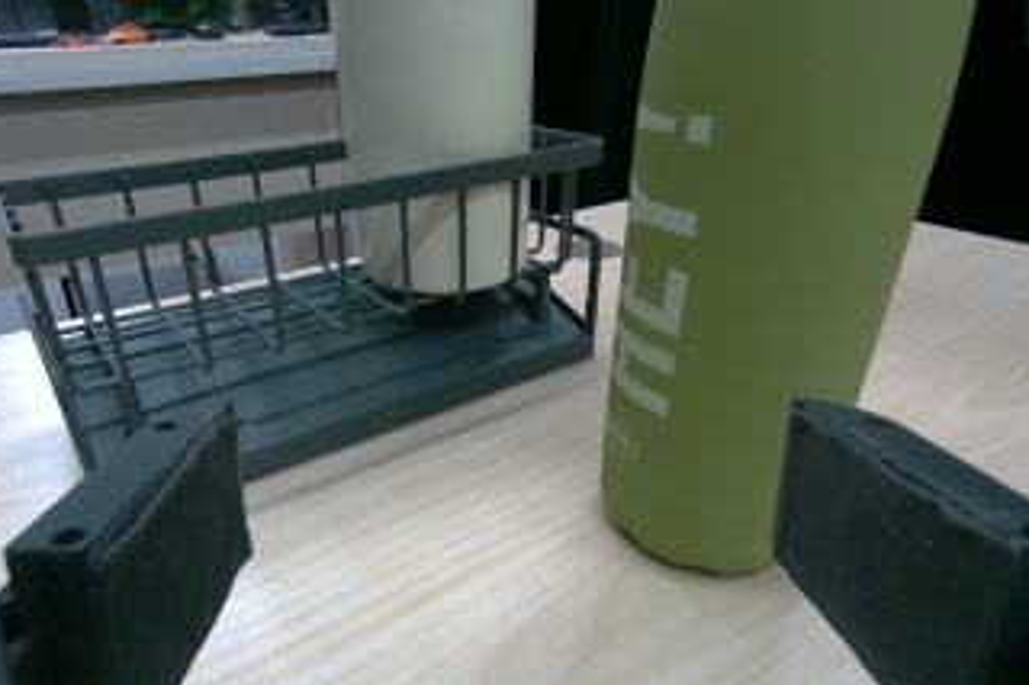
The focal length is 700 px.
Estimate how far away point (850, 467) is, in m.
0.08
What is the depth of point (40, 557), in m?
0.06
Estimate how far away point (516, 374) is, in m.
0.33
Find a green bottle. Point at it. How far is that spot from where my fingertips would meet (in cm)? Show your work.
Where the fingertips would meet: pixel (515, 432), depth: about 11.4 cm
Green bottle: pixel (799, 88), depth: about 14.5 cm
Forward = object depth - fingertip depth = 14.5 - 11.4 = 3.1 cm
Right of the fingertips: about 6.2 cm
Down from the fingertips: about -7.0 cm
Total distance = sqrt(forward^2 + right^2 + down^2) = sqrt(3.1^2 + 6.2^2 + (-7.0)^2) = 9.9 cm
